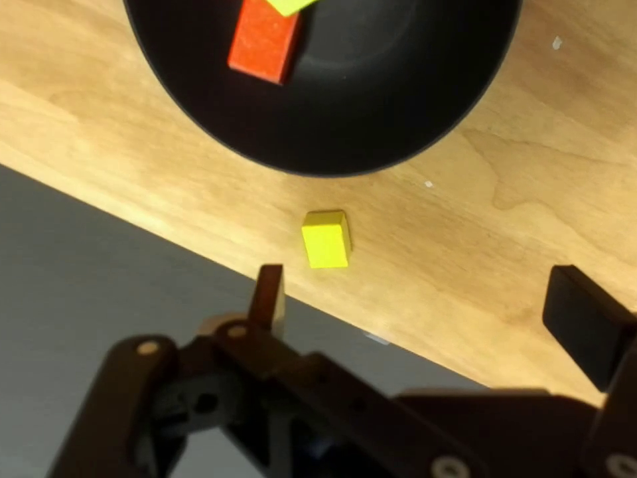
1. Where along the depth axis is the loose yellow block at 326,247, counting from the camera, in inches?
About 13.3 inches.
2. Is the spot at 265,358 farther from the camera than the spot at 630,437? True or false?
True.
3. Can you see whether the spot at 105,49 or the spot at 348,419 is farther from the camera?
The spot at 105,49 is deeper.
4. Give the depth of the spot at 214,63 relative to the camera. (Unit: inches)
Approximately 10.4 inches.
